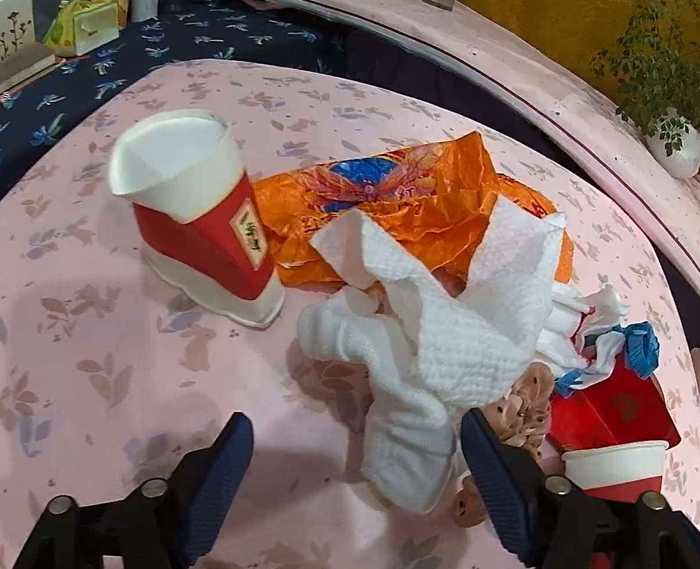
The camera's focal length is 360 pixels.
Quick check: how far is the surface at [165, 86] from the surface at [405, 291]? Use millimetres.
about 360 millimetres

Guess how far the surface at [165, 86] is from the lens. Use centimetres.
about 30.4 centimetres

